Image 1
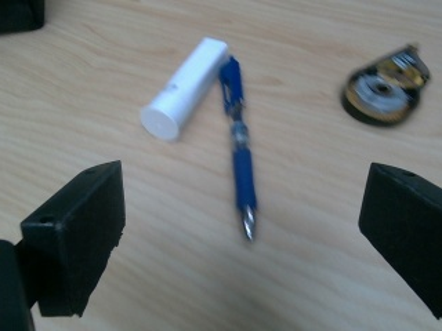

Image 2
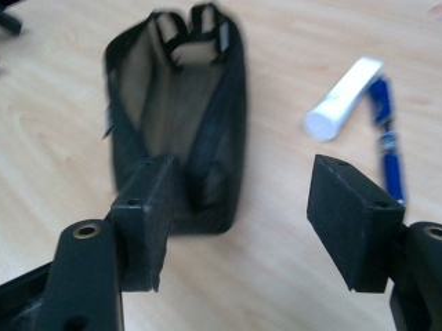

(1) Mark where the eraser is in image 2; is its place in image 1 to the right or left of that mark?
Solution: Left.
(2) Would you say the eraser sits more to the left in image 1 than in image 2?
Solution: Yes.
